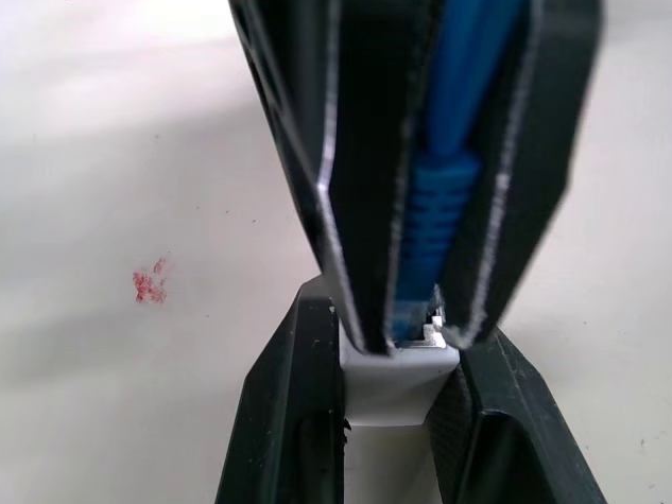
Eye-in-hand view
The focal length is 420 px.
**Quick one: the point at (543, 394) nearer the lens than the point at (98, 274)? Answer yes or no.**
yes

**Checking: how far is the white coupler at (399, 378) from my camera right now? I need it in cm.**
6.8 cm

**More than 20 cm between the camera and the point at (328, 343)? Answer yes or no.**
no

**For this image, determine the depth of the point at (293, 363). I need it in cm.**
6.4 cm

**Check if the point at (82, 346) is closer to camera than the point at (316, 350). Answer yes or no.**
no

